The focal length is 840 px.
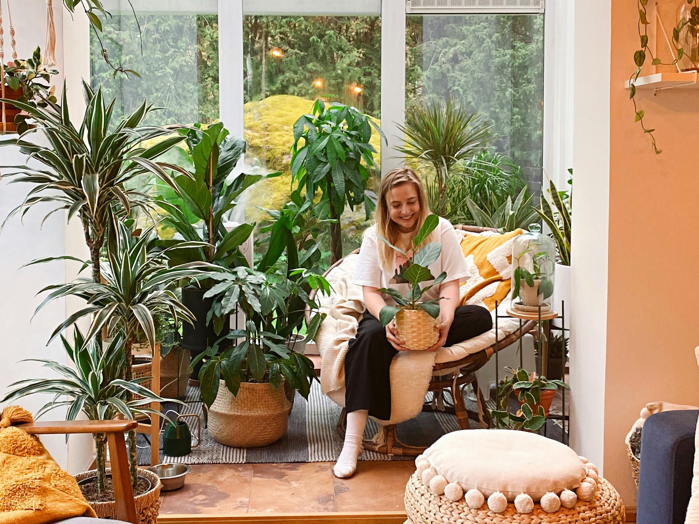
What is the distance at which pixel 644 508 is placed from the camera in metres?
2.24

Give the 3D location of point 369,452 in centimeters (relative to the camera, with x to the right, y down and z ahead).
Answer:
(9, 84, 378)

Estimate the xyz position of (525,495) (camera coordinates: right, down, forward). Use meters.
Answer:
(0.48, 0.64, 2.37)

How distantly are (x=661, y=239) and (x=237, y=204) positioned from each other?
2823 mm

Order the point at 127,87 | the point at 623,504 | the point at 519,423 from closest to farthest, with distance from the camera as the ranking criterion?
the point at 623,504 < the point at 519,423 < the point at 127,87

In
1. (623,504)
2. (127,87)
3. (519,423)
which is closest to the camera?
(623,504)

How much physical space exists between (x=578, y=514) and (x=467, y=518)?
0.99 feet

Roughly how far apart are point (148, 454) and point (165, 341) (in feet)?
1.74

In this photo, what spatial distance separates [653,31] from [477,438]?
1.50 meters

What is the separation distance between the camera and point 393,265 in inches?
147

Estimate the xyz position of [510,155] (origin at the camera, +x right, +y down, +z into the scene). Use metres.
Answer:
(1.03, -0.69, 5.36)

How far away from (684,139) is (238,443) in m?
2.24

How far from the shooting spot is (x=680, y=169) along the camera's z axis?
2.93m

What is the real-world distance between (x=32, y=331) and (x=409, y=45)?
3132 mm

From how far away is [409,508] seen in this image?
260 centimetres

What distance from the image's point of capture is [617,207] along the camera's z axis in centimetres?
294

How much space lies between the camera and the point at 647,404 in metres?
3.00

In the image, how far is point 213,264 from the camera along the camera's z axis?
11.1 ft

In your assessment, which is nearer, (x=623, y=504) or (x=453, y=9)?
(x=623, y=504)

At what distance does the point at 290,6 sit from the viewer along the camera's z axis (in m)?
5.19

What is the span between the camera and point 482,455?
2509 mm

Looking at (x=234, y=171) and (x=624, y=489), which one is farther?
(x=234, y=171)

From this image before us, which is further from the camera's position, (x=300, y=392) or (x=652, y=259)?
(x=300, y=392)
